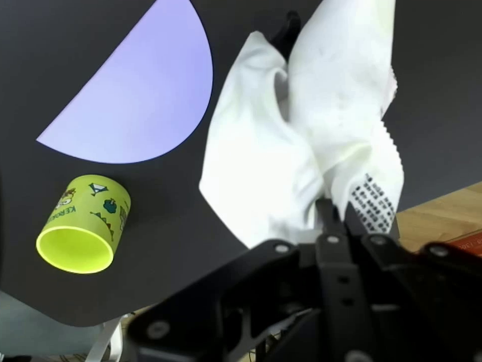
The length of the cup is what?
0.127 metres
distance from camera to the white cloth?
0.163 metres
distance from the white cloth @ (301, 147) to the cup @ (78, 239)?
0.422 metres
